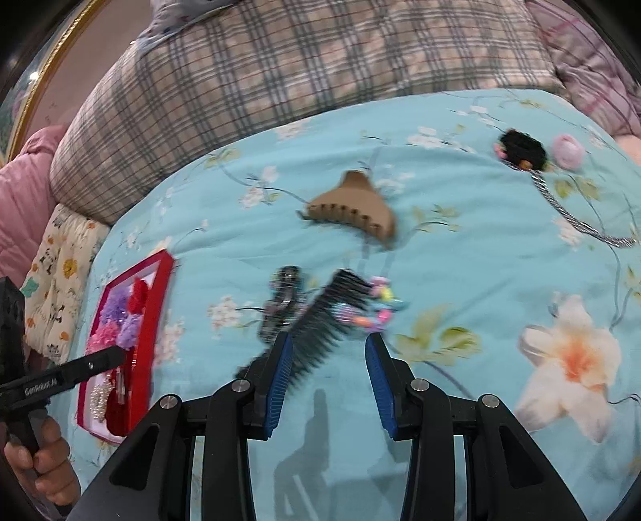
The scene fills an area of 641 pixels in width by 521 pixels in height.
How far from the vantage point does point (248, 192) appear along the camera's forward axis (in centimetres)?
34.0

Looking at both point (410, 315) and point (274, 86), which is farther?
point (274, 86)

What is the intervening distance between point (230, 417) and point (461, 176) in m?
0.27

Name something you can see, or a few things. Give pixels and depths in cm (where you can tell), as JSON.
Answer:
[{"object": "black comb", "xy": [321, 321], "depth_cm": 19.1}, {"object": "chain", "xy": [573, 221]}, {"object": "silver clip", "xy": [281, 301], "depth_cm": 22.7}, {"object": "black flower hair tie", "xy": [521, 150]}]

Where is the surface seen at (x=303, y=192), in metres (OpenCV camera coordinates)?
(-0.027, -0.106, 0.303)

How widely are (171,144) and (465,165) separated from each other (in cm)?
52.2

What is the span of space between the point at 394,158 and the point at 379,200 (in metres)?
0.09

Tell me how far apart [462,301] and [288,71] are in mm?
446

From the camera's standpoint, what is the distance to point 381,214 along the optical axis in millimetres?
207

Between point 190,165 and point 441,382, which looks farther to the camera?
point 190,165

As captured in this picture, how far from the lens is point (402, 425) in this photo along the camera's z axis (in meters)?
0.06

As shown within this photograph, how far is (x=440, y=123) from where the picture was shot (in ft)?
0.86

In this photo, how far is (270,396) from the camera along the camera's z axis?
2.91 inches

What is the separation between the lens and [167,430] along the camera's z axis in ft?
0.17

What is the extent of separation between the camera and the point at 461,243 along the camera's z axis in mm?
177

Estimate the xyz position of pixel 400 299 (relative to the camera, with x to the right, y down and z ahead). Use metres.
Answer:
(0.055, 0.018, 0.175)

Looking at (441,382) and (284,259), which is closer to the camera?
(441,382)

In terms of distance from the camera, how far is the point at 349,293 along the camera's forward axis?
0.615ft
